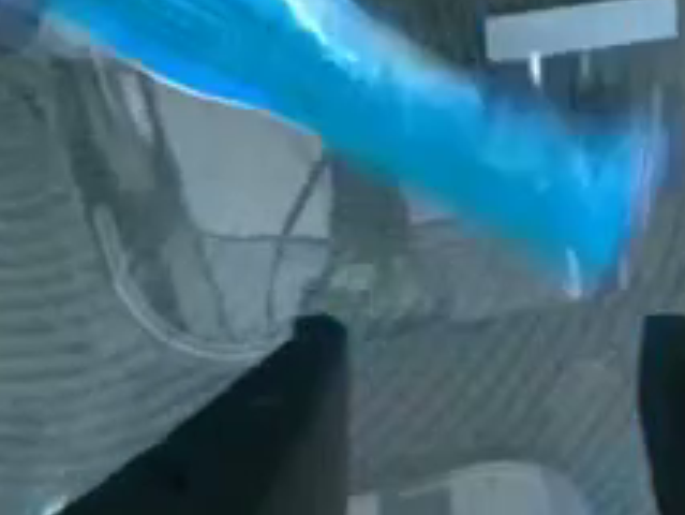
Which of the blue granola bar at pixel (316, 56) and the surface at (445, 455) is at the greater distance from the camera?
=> The surface at (445, 455)
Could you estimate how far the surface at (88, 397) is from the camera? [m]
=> 0.243 m
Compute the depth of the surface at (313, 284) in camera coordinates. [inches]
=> 9.1 in
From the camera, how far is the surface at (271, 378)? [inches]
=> 3.5 in
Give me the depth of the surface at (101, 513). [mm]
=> 68 mm
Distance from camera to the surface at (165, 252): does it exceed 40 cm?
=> No
